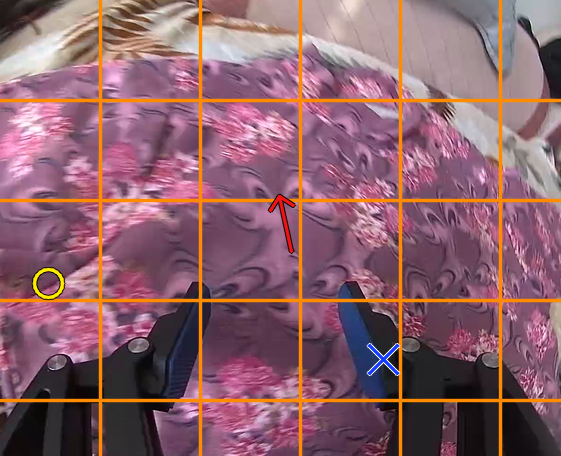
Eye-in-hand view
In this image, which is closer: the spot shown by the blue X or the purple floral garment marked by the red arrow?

The spot shown by the blue X

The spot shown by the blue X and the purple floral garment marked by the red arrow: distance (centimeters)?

12 centimetres

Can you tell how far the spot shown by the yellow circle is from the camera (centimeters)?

10 centimetres

